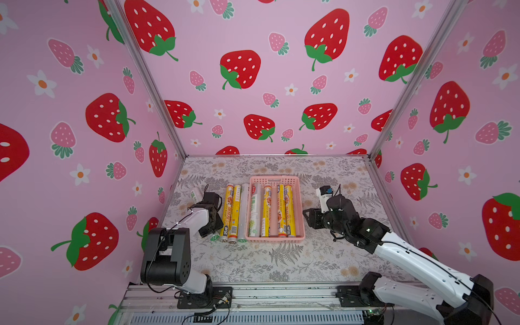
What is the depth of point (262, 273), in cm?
81.5
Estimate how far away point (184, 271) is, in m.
0.459
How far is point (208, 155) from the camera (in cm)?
126.3
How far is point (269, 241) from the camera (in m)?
0.872
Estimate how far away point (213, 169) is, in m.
1.173
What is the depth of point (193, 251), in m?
0.869
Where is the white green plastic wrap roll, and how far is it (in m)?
(256, 201), 0.981 m
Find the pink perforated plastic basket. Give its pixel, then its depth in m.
(295, 180), 1.031 m
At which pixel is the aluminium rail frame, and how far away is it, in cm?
(140, 304), 74.0 cm
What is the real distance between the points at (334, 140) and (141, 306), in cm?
120.4
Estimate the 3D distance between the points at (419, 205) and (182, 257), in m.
0.976
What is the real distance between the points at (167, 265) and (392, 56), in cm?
110.6
